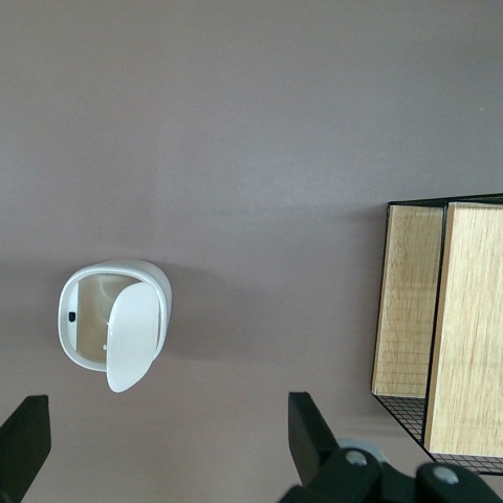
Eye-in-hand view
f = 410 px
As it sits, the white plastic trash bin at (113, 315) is 24 cm tall.
